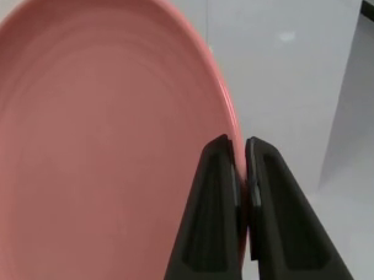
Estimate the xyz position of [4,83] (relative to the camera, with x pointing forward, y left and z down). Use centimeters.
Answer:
(18.3, 8.1, -2.5)

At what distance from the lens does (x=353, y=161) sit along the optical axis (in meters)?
1.363

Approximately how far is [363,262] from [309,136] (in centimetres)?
42.5

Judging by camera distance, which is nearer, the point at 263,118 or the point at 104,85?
the point at 104,85

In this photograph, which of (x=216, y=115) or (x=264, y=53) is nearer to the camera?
(x=216, y=115)

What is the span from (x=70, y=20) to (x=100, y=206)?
7.7cm

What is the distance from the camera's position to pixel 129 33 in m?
0.153

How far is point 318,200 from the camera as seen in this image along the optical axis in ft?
4.114

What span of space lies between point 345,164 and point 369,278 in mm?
420

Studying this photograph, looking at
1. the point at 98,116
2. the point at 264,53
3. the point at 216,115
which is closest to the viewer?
the point at 216,115

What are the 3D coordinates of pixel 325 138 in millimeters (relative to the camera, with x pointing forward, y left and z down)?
(1309, -460, -5)

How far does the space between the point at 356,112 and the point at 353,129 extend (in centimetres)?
10.2

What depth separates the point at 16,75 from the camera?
0.181m

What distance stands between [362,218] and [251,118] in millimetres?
469

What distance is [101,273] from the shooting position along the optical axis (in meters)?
0.168

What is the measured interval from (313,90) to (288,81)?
0.313ft

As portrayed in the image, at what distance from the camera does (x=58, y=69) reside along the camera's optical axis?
0.174m

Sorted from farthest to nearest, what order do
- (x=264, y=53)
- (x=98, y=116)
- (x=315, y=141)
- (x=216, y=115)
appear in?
(x=315, y=141), (x=264, y=53), (x=98, y=116), (x=216, y=115)

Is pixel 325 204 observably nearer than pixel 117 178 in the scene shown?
No

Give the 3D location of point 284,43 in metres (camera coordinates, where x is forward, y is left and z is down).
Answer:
(1.046, -0.256, -0.252)

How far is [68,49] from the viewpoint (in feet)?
0.555

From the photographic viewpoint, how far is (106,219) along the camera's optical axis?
168 millimetres

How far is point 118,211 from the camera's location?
16.4cm
